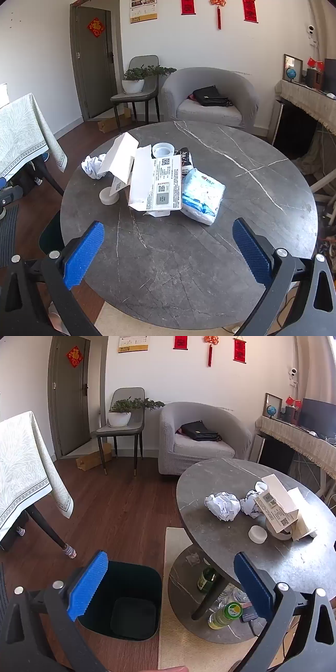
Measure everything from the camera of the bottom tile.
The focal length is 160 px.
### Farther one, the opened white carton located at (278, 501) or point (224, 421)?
That would be point (224, 421).

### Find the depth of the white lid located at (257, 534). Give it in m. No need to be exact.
Somewhere near 0.21 m.

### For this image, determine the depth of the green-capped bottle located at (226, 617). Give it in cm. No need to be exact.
I'd estimate 30 cm.

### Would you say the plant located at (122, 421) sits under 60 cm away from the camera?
nope

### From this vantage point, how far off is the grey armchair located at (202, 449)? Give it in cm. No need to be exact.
It's roughly 109 cm from the lens.

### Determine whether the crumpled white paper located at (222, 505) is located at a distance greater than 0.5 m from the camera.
nope

